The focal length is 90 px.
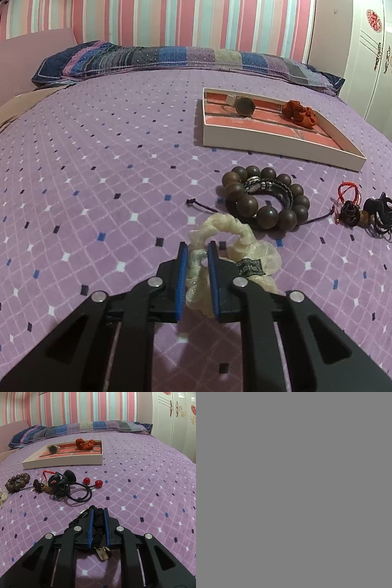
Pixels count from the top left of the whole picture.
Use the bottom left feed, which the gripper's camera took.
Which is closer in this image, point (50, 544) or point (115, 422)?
point (50, 544)

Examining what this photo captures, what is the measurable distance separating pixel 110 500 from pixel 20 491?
23.8 centimetres

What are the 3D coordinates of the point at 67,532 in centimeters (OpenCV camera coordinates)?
(-2.4, 3.5, 6.7)

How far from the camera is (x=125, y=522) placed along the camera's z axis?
0.130 meters

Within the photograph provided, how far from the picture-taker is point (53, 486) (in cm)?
15.6

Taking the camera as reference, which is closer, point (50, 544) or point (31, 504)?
point (50, 544)

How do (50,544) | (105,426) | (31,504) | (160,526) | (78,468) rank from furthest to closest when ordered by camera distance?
(105,426), (78,468), (31,504), (160,526), (50,544)

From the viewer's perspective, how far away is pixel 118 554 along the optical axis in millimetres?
94

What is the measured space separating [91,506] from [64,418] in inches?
75.17

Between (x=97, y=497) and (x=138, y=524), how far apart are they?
87 millimetres

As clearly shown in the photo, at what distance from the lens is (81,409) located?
3.952 feet

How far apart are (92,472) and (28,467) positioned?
272 millimetres

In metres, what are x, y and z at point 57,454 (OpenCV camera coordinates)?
(-0.187, -0.163, 0.383)

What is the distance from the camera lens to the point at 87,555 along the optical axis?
94 mm

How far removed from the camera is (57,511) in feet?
0.494

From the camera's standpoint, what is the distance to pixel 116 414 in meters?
1.263

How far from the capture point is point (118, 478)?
0.718ft
